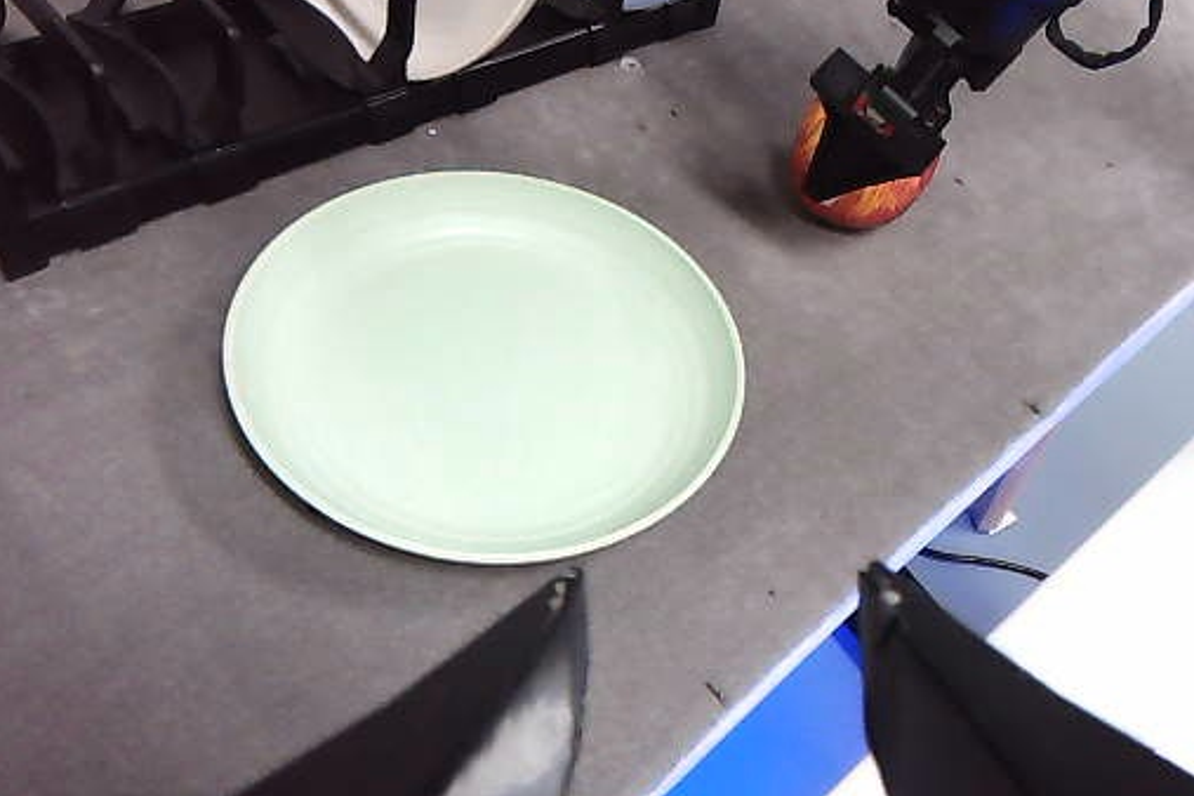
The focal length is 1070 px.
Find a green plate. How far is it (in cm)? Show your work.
Location: (479, 361)
Endpoints: (224, 367), (743, 367)
Size in pixels = 743 − 224 = 519 px
Physical size ≈ 19.9 cm
Distance = focal length × physical size / size in pixels = 1070 × 19.9 / 519 = 41.0 cm
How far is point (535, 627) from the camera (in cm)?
11.1
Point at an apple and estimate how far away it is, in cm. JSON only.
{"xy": [865, 208], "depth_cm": 53.5}
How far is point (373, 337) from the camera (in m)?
0.437
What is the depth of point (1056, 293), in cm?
56.5
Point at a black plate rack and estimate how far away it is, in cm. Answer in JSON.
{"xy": [133, 125], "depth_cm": 45.9}
